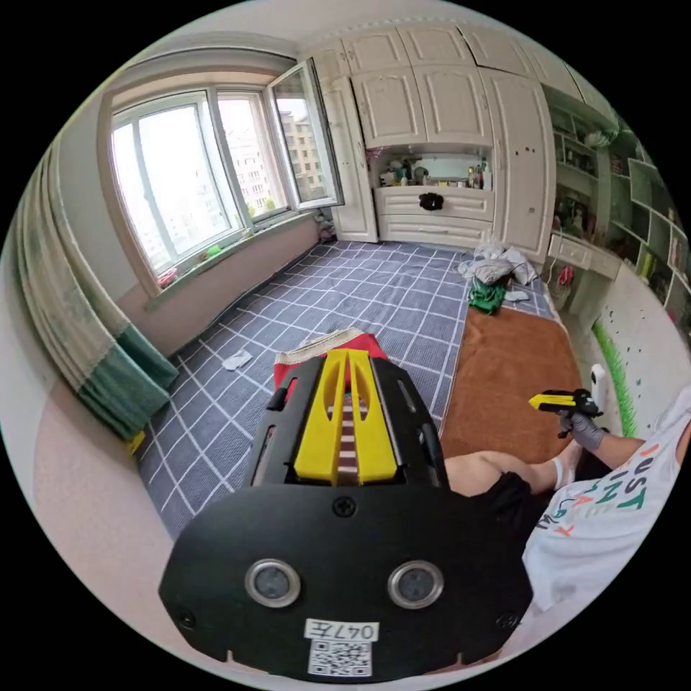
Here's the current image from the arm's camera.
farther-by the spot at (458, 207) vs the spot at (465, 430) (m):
1.25
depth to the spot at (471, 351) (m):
1.12
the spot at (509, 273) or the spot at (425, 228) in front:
spot at (509, 273)
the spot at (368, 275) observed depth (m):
2.17
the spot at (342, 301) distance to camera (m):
1.78
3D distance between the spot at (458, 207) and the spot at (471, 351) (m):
2.19
